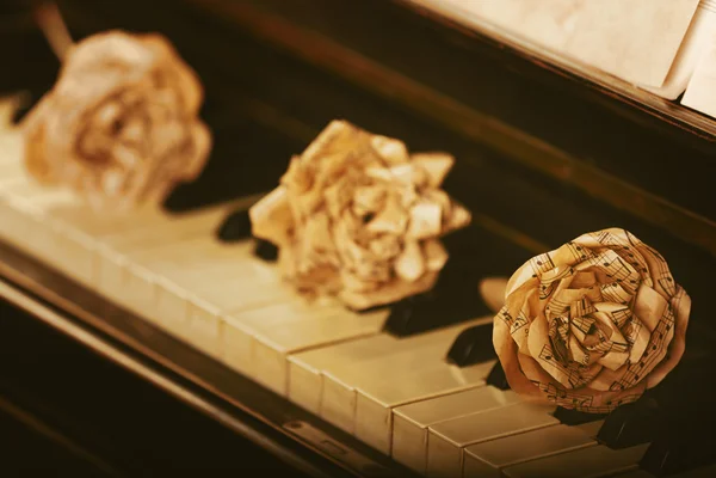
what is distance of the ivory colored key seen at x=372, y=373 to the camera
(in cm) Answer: 61.2
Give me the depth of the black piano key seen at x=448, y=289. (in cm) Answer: 63.3
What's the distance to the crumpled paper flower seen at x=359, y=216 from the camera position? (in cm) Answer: 60.1
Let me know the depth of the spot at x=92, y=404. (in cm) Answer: 69.0
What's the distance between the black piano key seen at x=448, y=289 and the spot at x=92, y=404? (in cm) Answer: 20.5
